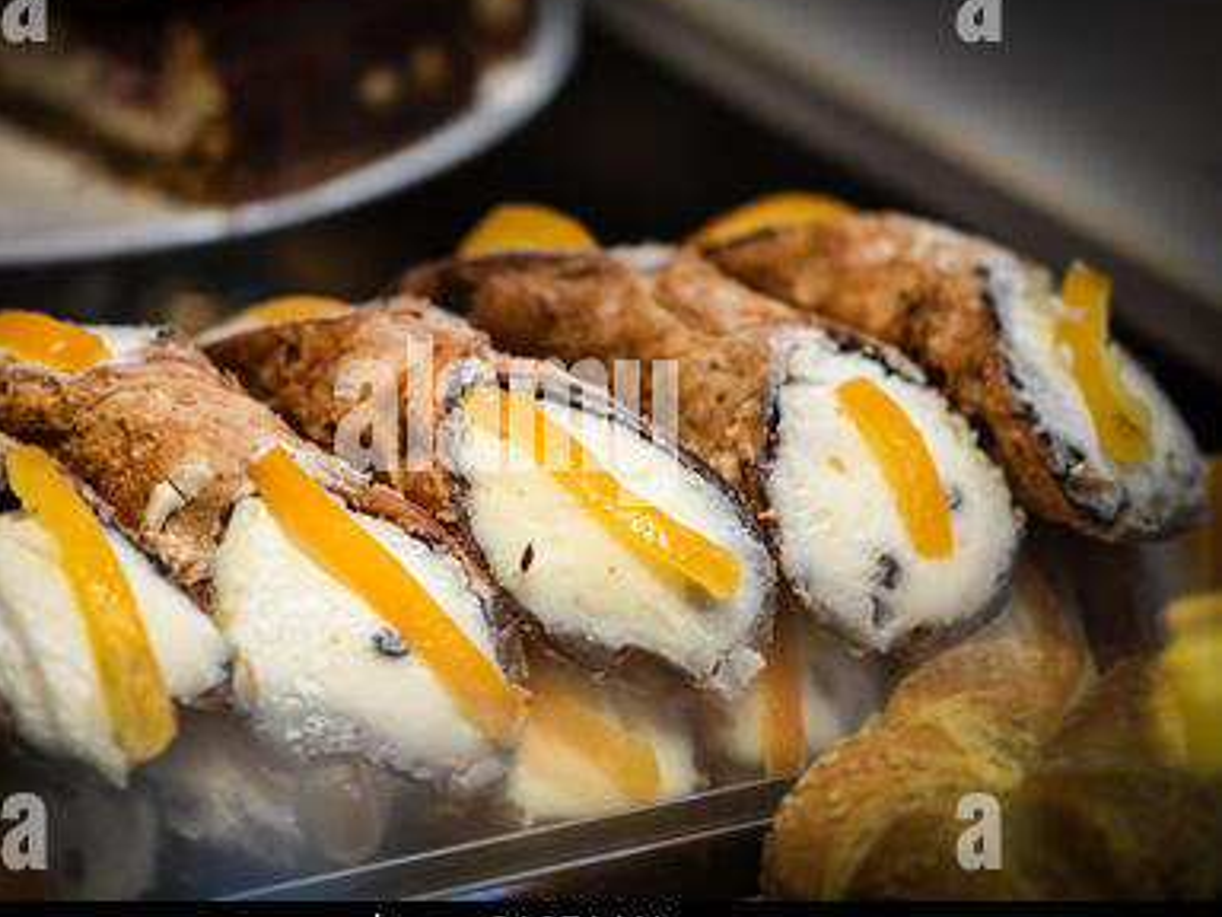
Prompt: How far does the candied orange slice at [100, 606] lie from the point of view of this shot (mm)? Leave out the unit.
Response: 397

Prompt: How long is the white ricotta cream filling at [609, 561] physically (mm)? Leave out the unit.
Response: 67

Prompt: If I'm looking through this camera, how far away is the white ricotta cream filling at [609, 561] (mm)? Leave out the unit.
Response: 426

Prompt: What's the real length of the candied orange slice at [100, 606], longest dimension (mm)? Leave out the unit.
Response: 53

